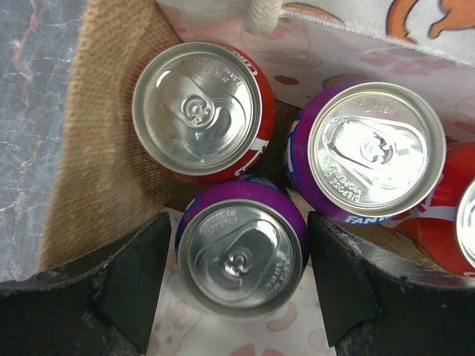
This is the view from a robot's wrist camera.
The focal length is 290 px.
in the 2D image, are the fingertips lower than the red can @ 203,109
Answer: Yes
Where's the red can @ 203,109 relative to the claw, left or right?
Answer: Left
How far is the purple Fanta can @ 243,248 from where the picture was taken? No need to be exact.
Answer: Roughly 5 in
